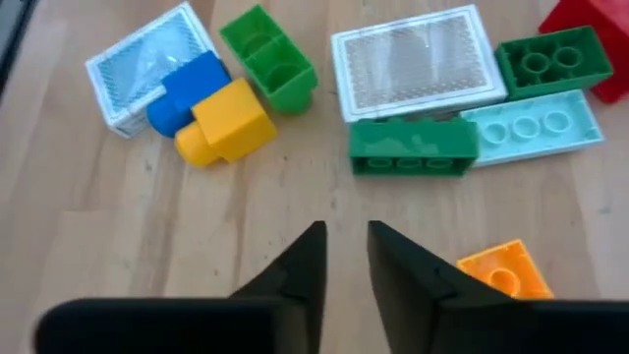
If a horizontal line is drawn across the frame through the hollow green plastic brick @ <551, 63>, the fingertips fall below it.
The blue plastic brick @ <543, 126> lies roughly 13.7 centimeters from the fingertips.
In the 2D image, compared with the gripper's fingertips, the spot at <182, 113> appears higher.
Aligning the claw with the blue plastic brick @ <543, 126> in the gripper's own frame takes 11.3 centimeters to the right and 2.2 centimeters up.
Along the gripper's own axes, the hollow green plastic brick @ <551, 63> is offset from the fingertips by 11.8 centimeters to the right, 5.4 centimeters up and 8.7 centimeters forward.
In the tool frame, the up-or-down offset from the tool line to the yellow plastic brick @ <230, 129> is 1.8 centimeters up.
